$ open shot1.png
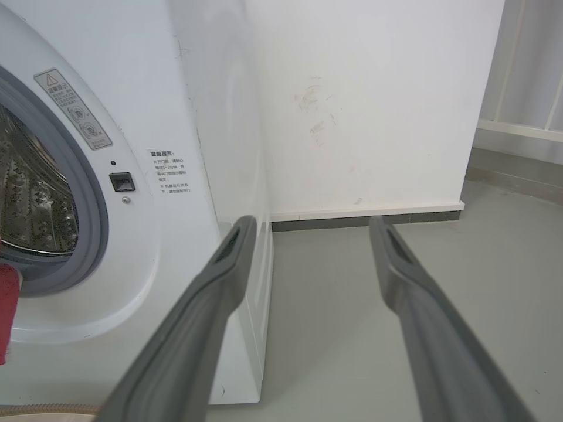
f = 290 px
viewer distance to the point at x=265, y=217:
0.804 m
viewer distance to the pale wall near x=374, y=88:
0.816 m
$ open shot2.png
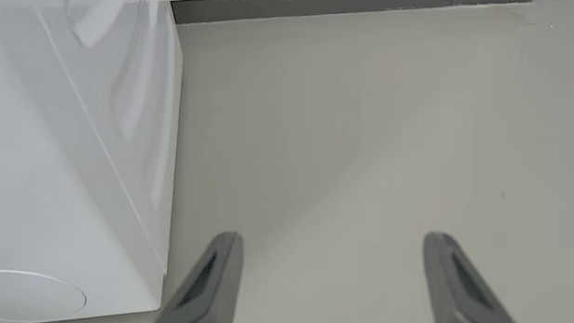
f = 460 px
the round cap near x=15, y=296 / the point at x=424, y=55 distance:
0.704 m
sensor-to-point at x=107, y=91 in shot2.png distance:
0.414 m
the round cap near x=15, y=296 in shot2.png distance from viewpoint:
0.431 m
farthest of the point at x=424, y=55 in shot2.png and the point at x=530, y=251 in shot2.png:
the point at x=424, y=55 in shot2.png
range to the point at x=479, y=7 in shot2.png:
0.931 m
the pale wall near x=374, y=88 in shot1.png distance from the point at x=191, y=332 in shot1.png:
0.887 m
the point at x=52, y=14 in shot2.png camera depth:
0.322 m
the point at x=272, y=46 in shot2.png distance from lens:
0.865 m
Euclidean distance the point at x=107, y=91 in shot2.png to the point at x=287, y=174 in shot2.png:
0.289 m
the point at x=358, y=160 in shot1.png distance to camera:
0.932 m
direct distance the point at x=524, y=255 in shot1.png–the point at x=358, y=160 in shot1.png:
0.604 m
